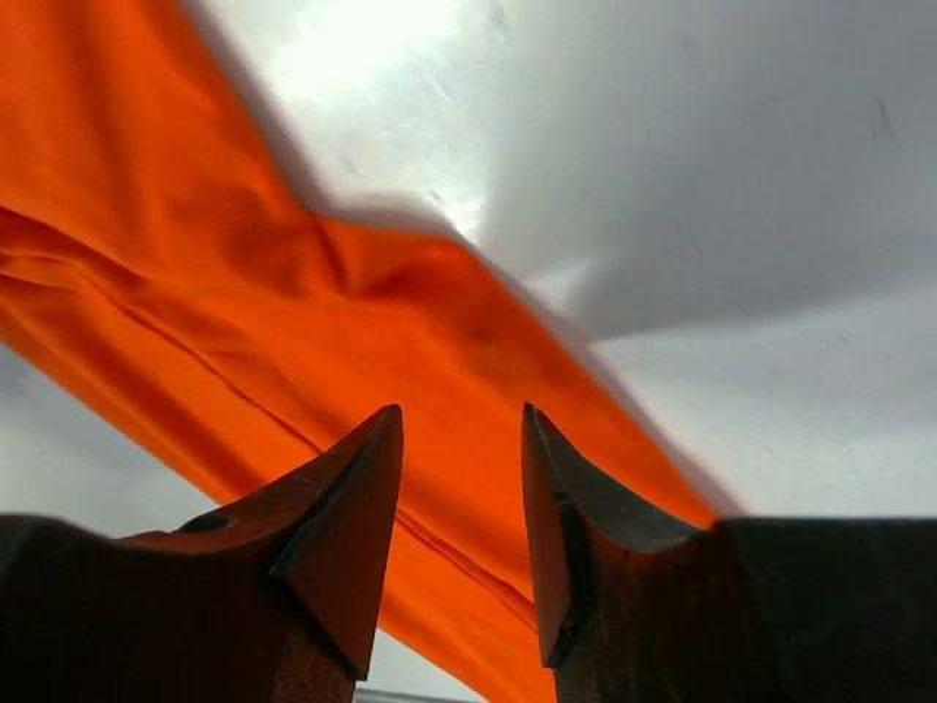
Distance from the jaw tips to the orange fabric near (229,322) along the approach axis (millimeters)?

47

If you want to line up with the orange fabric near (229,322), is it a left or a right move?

left

